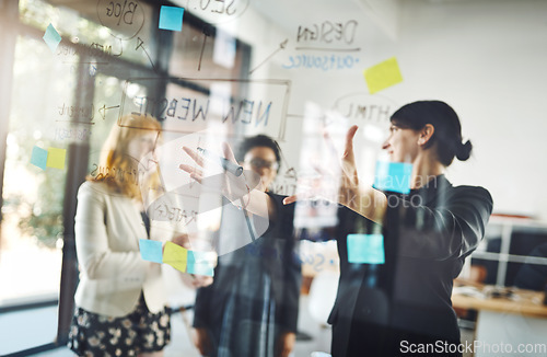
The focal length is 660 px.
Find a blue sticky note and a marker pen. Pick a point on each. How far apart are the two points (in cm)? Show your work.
Blue sticky note: pixel (365, 249), depth ≈ 137.2 cm
Marker pen: pixel (222, 162), depth ≈ 148.1 cm
Difference in the image plane ≈ 35.7 cm
Depth difference = 148.1 − 137.2 = 10.9 cm
Total distance = √(difference in the image plane² + depth difference²) = √(35.7² + 10.9²) = 37.3 cm
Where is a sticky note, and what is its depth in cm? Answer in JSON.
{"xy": [383, 76], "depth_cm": 135.4}
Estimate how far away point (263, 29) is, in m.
1.461
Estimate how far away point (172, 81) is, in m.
1.520
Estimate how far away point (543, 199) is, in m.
1.257
